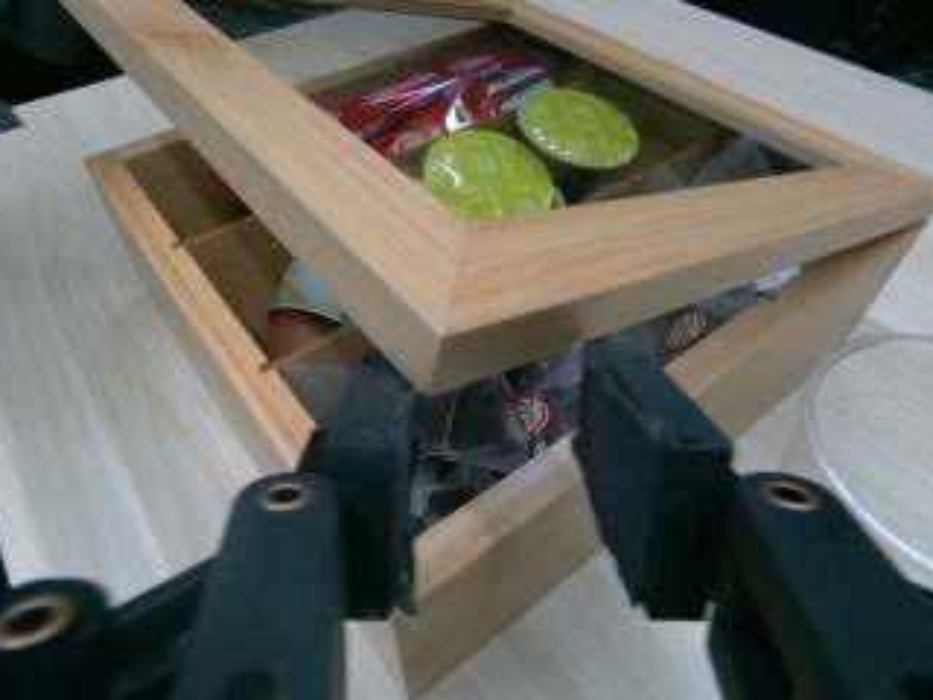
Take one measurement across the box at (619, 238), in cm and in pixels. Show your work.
Physical size ~ 27.7 cm
Opposite edges: (125, 235), (912, 241)
Size in pixels = sqrt((912 - 125)**2 + (241 - 235)**2) = 787 px
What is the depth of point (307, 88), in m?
0.291
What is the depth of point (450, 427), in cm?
18.3
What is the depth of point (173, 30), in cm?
18.6
